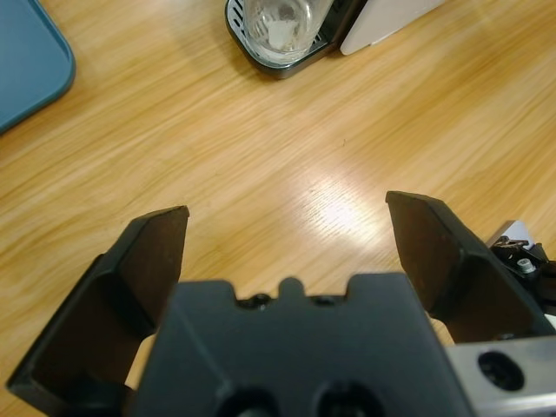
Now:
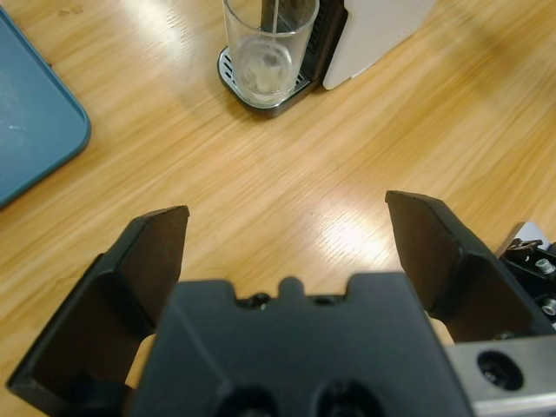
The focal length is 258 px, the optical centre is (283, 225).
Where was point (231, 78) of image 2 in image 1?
[240, 27]
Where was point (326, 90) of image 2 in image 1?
[342, 56]
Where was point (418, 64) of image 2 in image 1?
[441, 40]
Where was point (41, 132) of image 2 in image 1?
[20, 67]
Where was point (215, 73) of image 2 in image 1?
[222, 18]
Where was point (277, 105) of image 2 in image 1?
[288, 66]
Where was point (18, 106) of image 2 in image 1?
out of view
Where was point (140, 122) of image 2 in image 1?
[132, 66]
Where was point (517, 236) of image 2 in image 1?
[505, 234]
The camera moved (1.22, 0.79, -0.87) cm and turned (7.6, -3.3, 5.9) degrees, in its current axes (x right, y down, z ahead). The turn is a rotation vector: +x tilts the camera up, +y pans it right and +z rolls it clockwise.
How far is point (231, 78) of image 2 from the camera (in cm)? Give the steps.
Same point in image 1: (240, 27)
Lens distortion: small
Without the rotation = (240, 27) rotated by (-7.6, 3.3, -5.9) degrees = (242, 82)
Disparity in x = 242 − 231 = 11 px
Pixels from centre = 242 − 283 = -41 px
Depth = (focal length × move right − pixels from centre × move ahead) / disparity = (258 × 1.22 − (-41) × (-0.87)) / 11 = (314.76 − 35.67) / 11 = 279.09 / 11 = 25.4 cm
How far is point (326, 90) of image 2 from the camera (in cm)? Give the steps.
Same point in image 1: (342, 56)
Lens distortion: small
Without the rotation = (342, 56) rotated by (-7.6, 3.3, -5.9) degrees = (338, 94)
Disparity in x = 338 − 326 = 12 px
Pixels from centre = 338 − 283 = 55 px
Depth = (focal length × move right − pixels from centre × move ahead) / disparity = (258 × 1.22 − 55 × (-0.87)) / 12 = (314.76 − (-47.85)) / 12 = 362.61 / 12 = 30.2 cm
